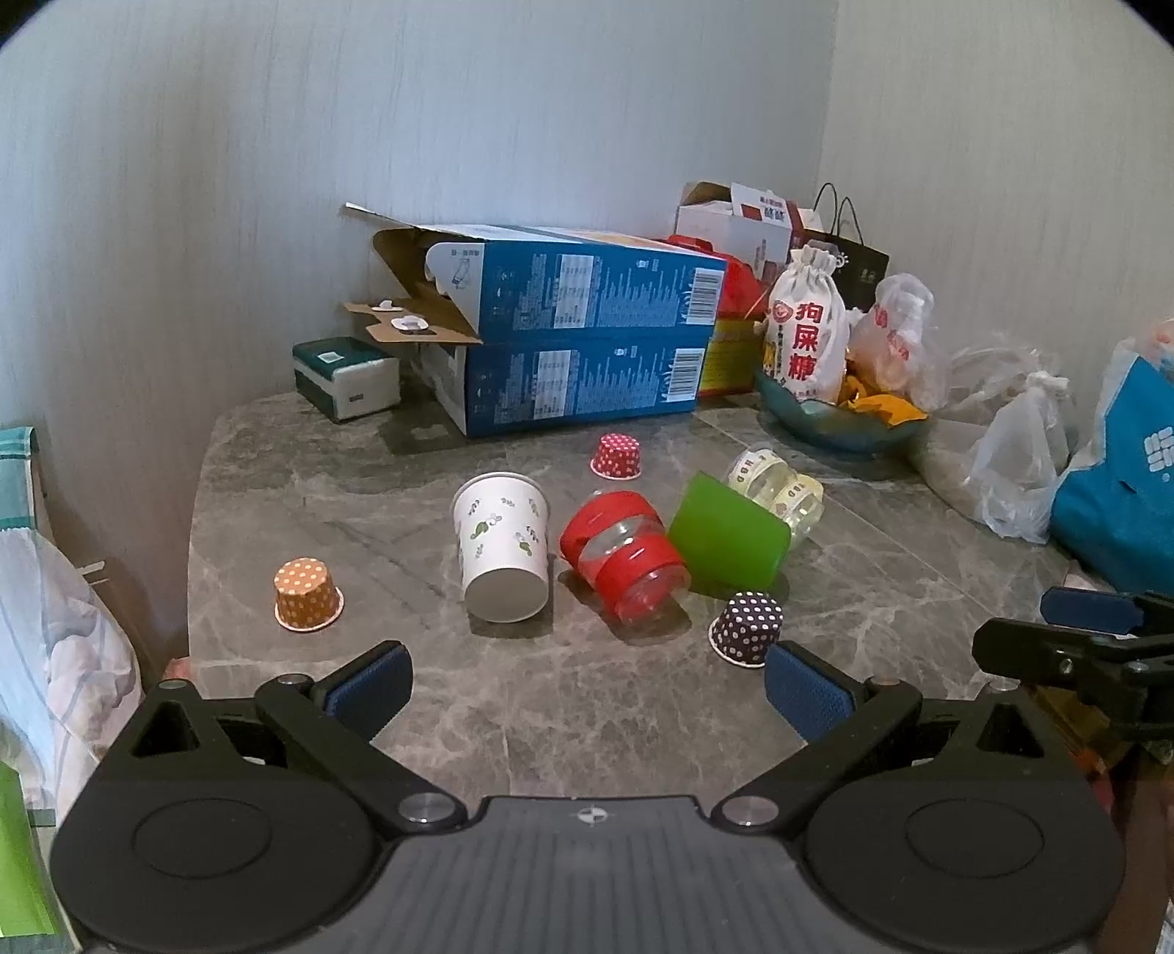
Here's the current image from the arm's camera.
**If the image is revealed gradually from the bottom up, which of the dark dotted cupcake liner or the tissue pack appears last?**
The tissue pack.

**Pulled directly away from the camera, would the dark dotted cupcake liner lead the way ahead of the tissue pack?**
No.

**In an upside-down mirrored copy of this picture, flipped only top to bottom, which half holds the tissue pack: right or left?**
Left.

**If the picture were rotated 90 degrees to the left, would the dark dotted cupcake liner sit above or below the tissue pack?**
Above.

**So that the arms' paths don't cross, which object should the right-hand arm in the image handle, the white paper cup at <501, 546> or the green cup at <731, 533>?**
The green cup.

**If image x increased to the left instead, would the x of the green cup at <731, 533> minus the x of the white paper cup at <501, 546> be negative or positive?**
Negative.

